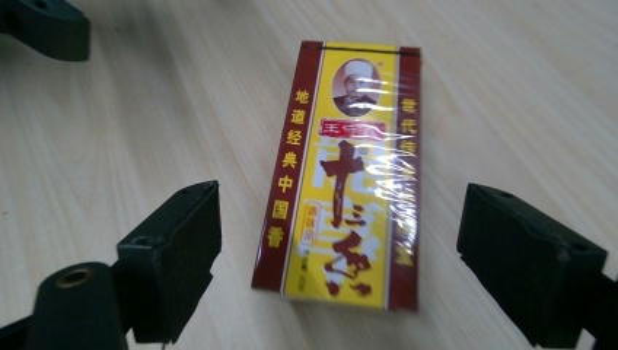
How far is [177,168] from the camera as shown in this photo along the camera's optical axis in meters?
0.162

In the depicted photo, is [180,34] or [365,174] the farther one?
[180,34]

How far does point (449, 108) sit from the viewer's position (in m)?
0.167

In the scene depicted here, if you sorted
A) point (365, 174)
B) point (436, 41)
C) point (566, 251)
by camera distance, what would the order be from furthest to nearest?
point (436, 41) → point (365, 174) → point (566, 251)

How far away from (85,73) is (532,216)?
0.234 metres

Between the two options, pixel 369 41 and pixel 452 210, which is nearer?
pixel 452 210

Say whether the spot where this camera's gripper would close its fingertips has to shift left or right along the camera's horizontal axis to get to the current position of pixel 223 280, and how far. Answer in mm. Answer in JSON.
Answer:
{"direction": "left", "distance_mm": 46}

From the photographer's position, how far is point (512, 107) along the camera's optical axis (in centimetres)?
16.5

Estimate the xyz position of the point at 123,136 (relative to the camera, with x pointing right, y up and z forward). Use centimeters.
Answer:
(-10.1, 2.1, 17.1)

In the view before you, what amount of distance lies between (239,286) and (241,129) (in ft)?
0.263

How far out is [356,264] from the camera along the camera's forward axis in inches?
4.43

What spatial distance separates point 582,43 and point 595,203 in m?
0.099

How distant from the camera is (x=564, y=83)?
0.169m

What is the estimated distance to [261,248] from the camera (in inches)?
4.62

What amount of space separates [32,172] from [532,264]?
21.6 centimetres

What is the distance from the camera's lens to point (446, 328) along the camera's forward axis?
0.411 ft

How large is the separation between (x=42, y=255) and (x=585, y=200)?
25.0 centimetres

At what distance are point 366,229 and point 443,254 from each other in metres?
0.044

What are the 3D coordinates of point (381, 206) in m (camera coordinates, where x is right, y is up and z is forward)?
(0.028, -0.012, 0.121)

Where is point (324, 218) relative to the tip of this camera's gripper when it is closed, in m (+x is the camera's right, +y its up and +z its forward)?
(-0.003, -0.010, 0.008)

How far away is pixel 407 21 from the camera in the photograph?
7.67 inches

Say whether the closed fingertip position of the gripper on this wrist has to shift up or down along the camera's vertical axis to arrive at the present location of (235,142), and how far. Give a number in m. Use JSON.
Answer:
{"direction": "up", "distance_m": 0.024}

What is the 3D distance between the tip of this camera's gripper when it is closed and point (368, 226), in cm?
1.9

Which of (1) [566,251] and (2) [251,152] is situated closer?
(1) [566,251]

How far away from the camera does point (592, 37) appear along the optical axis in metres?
0.180

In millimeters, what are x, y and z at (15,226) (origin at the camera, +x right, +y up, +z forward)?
(-142, -25, 152)

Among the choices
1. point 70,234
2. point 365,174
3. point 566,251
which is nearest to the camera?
point 566,251
